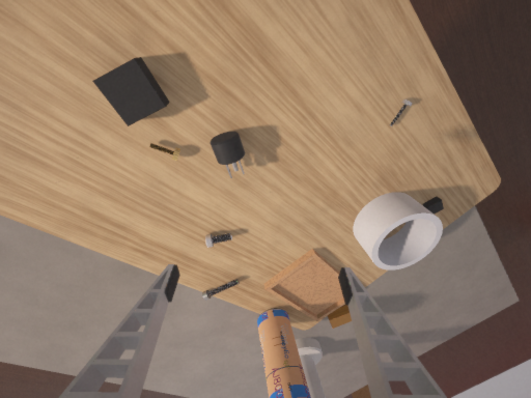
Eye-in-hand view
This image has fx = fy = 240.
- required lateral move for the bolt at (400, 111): right
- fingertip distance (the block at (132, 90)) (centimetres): 16.9
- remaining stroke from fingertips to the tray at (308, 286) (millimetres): 141
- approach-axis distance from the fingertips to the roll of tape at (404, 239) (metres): 0.159
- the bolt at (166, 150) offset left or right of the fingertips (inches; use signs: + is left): +3.6
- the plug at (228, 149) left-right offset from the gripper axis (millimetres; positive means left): +30
